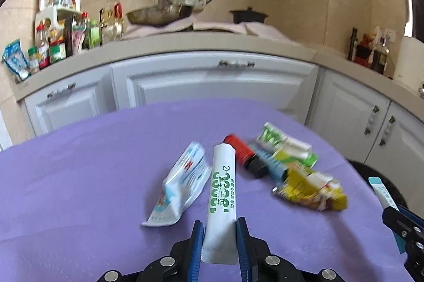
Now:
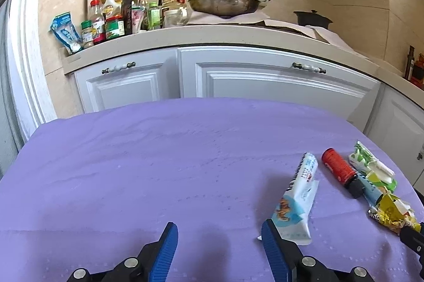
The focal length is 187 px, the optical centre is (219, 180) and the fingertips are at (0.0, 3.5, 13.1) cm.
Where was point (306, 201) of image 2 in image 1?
[194, 187]
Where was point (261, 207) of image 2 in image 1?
[151, 197]
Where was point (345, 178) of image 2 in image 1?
[243, 160]
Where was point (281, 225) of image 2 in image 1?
[160, 210]
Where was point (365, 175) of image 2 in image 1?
[272, 154]
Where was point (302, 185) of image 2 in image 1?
[178, 172]
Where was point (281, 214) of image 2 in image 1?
[161, 200]
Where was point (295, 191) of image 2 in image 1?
[168, 178]
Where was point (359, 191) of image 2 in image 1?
[259, 170]
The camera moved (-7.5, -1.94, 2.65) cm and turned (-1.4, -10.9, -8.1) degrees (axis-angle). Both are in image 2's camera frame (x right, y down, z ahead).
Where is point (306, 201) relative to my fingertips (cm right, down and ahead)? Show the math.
Same point in image 1: (194, 187)
Lens distortion: too large to triangulate
Depth ≈ 15.7 cm
Right of the camera ≈ 8.0 cm
Down from the camera ≈ 2.0 cm
From the fingertips = (right, down, depth) − fingertips = (8.0, 2.0, 15.7) − (0.0, 3.5, 13.1) = (8.0, -1.5, 2.6) cm
Is that point where the fingertips would close? no
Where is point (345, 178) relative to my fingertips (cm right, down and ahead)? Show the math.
Same point in image 1: (243, 160)
Lens distortion: too large to triangulate
Depth ≈ 18.2 cm
Right of the camera ≈ 14.8 cm
Down from the camera ≈ -0.1 cm
From the fingertips = (right, down, depth) − fingertips = (14.8, -0.1, 18.2) − (0.0, 3.5, 13.1) = (14.8, -3.6, 5.1) cm
Is that point where the fingertips would close? no
